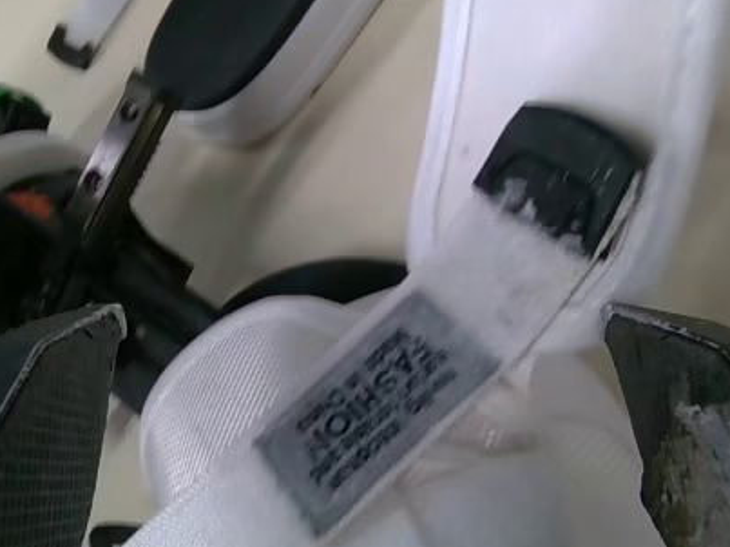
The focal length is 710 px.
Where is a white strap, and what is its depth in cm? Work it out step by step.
Location: (461, 325)
Edge pixels: (259, 420), (354, 515)
Size in the image = √((354 − 259)² + (515 − 420)²) = 134 px
Physical size ≈ 2.1 cm
Depth = focal length × physical size / size in the image = 710 × 2.1 / 134 = 11.1 cm
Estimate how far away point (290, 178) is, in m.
0.236
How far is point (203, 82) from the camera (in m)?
0.248
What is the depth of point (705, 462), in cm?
7.5
